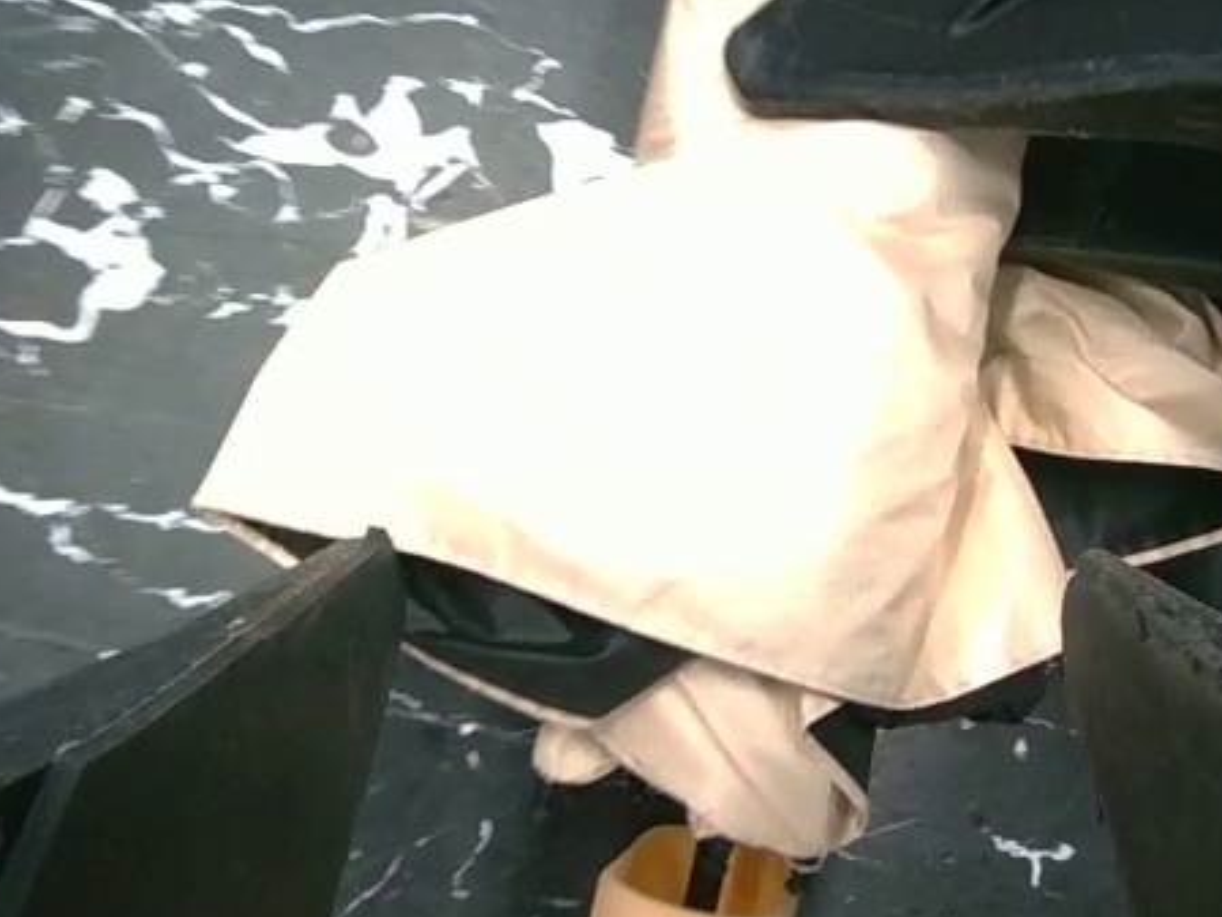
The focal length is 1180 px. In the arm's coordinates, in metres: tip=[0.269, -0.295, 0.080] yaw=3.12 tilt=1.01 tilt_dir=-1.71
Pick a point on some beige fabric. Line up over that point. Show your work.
Beige fabric: pixel (700, 404)
Going straight down, the gripper lands at: (722, 575)
Error right in the image: about -0.003 m
Error up in the image: about 0.021 m
Image right, in the arm's axes = (cos(yaw), sin(yaw)) = (cos(3.12), sin(3.12)) = (-1.000, 0.022)
Image up, in the arm's axes = (-sin(yaw), cos(yaw)) = (-0.022, -1.000)
Move = error right * image right + error up * image up = -0.003 * (-1.000, 0.022) + 0.021 * (-0.022, -1.000) = (0.003, -0.021) m
Target = tip + move = (0.269, -0.295) + (0.003, -0.021) = (0.272, -0.316) m
Distance to move = sqrt(0.003^2 + (-0.021)^2) = 0.021 m
Lined up before moving (within 0.02 m)? 0.021 >= 0.02, so no
